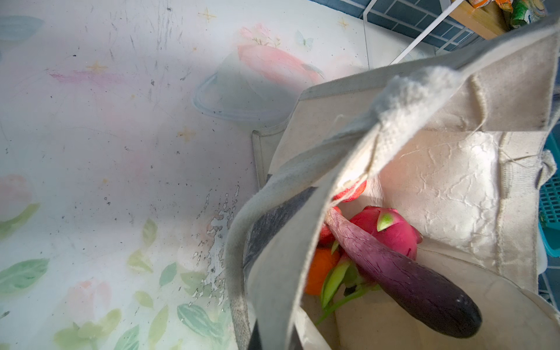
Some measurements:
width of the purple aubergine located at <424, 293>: 3.5 cm
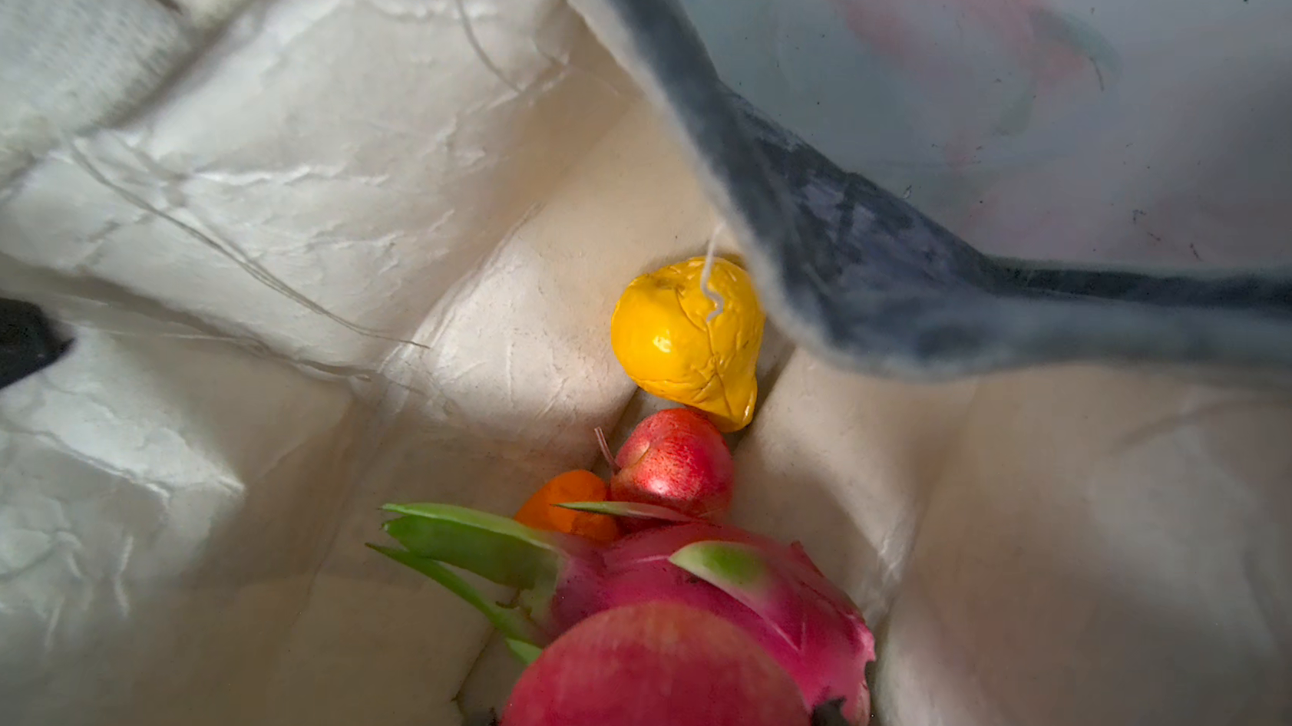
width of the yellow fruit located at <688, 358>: 6.4 cm
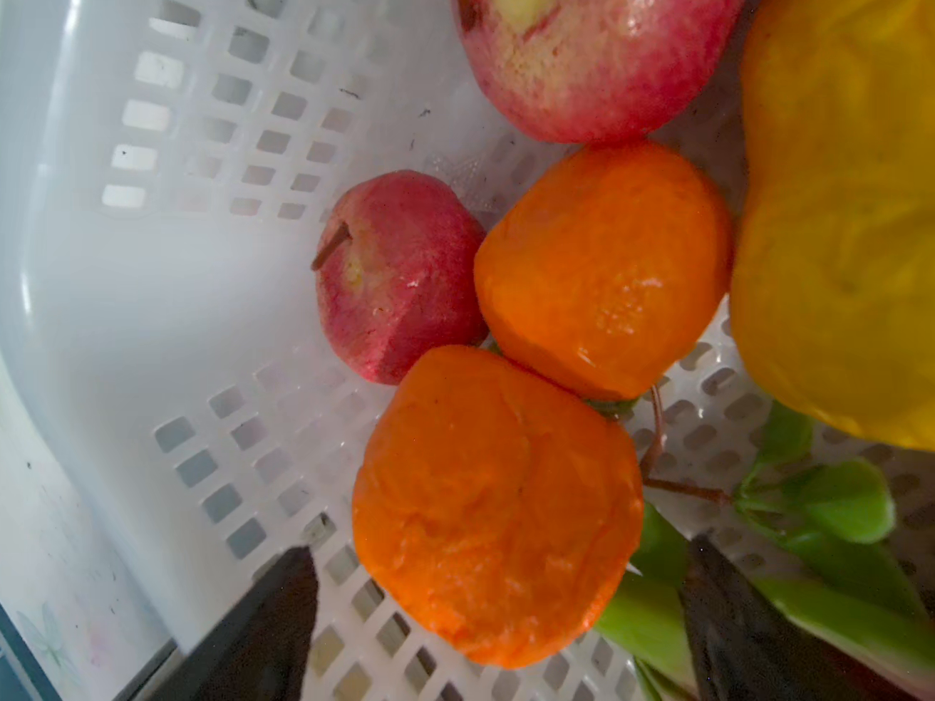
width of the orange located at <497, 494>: 5.8 cm
